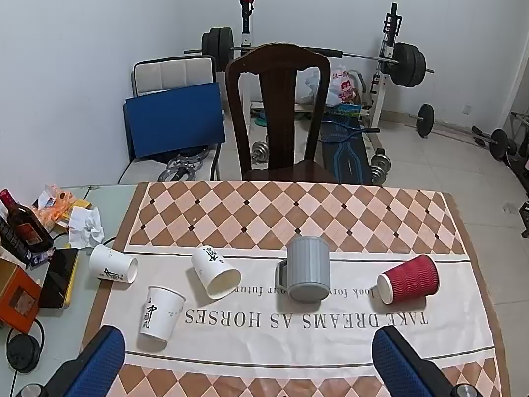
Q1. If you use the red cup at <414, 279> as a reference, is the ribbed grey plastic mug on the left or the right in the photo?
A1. left

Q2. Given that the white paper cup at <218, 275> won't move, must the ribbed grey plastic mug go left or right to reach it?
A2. left

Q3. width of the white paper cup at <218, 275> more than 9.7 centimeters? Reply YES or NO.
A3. NO

